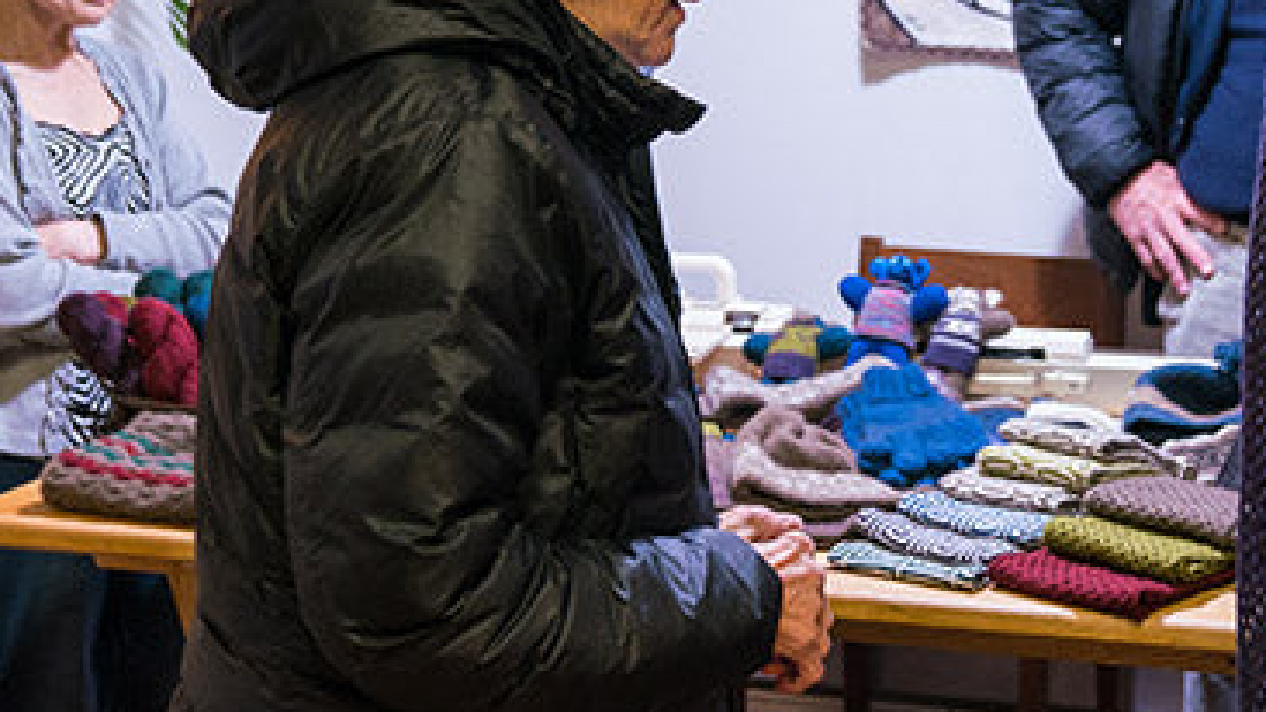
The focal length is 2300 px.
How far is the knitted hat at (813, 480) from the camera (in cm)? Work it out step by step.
Edge pixels: (733, 433), (894, 503)
Physical size ≈ 18.4 cm
Size in the image = sqrt((894 - 733)^2 + (503 - 433)^2) = 176 px
Depth = focal length * physical size / size in the image = 2300 * 18.4 / 176 = 240.5 cm
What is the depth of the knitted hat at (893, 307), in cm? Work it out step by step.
Edge pixels: (839, 295), (948, 295)
Physical size ≈ 13.6 cm
Size in the image = 948 - 839 = 109 px
Depth = focal length * physical size / size in the image = 2300 * 13.6 / 109 = 287.0 cm
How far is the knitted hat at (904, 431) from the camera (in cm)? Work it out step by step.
Edge pixels: (861, 375), (970, 463)
Physical size ≈ 15.5 cm
Size in the image = sqrt((970 - 861)^2 + (463 - 375)^2) = 140 px
Depth = focal length * physical size / size in the image = 2300 * 15.5 / 140 = 254.6 cm
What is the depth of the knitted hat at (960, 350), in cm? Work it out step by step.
Edge pixels: (993, 293), (931, 380)
Physical size ≈ 13.3 cm
Size in the image = sqrt((993 - 931)^2 + (380 - 293)^2) = 107 px
Depth = focal length * physical size / size in the image = 2300 * 13.3 / 107 = 285.9 cm
